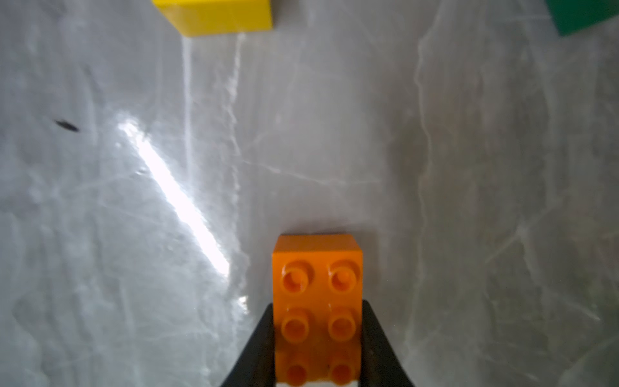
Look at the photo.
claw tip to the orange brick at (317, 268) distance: 3.2 centimeters
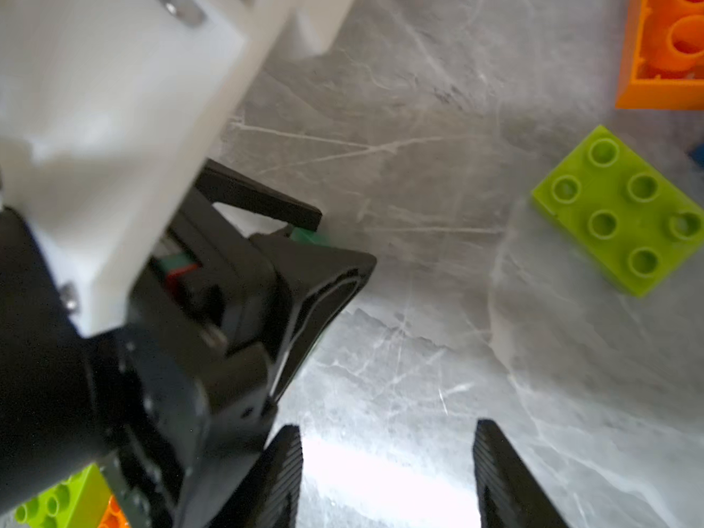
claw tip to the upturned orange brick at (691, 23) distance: 15.6 centimeters
